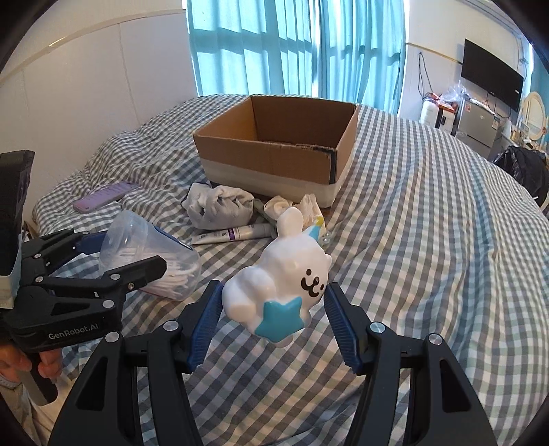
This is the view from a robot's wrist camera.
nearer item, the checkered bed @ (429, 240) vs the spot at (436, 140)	The checkered bed @ (429, 240).
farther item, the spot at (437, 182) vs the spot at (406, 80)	The spot at (406, 80).
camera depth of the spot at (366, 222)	27.0 centimeters.
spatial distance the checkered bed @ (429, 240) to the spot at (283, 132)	34.4 centimeters.
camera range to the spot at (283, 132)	41.5 centimeters.
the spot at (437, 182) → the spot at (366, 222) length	19.3 centimeters.
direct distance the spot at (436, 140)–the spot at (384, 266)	43.6 centimeters.
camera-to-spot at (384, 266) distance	20.9 centimeters.
